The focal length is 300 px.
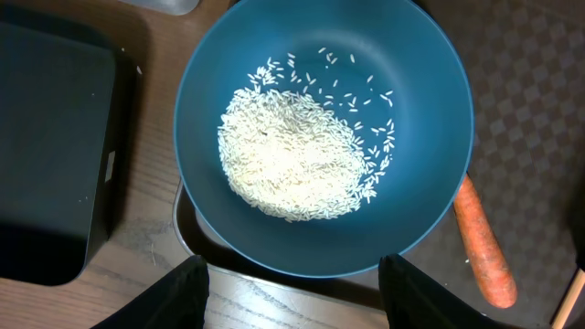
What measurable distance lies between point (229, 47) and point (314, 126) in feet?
0.28

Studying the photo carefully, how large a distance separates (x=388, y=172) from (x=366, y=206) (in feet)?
0.11

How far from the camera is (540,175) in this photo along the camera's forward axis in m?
0.26

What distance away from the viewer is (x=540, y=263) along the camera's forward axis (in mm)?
277

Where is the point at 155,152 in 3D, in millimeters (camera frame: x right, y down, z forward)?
(-114, -11, 243)

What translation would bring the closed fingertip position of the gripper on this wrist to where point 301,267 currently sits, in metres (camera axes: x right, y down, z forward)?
(0.006, 0.041, 0.121)

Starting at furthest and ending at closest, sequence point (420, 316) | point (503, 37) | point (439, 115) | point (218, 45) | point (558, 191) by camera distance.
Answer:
point (558, 191), point (503, 37), point (439, 115), point (218, 45), point (420, 316)

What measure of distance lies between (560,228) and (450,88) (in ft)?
0.63

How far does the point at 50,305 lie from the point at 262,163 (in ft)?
0.76

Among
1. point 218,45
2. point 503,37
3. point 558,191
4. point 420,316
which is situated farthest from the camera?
point 558,191

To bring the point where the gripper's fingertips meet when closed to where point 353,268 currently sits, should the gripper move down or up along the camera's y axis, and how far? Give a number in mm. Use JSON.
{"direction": "down", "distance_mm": 41}

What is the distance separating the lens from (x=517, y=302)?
0.926 ft

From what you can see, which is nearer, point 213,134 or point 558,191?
point 213,134

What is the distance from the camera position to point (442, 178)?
21.6 cm

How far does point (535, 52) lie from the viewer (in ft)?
0.80

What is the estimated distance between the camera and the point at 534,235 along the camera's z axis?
27.2 centimetres

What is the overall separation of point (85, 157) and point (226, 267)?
14.7cm

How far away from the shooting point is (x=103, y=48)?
22.6 cm

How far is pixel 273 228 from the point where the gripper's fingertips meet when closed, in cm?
14.5

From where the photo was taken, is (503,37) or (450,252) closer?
(503,37)

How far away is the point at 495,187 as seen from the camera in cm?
26.2

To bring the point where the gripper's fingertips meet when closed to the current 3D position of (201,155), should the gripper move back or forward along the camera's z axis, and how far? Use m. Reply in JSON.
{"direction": "forward", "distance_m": 0.122}

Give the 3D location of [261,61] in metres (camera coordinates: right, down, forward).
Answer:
(-0.025, -0.079, 0.228)

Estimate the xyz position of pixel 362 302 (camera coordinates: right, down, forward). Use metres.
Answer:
(0.062, 0.126, 0.272)

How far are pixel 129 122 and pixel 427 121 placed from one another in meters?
0.24

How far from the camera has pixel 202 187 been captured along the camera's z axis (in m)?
0.21

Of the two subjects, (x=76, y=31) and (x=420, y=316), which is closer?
(x=420, y=316)
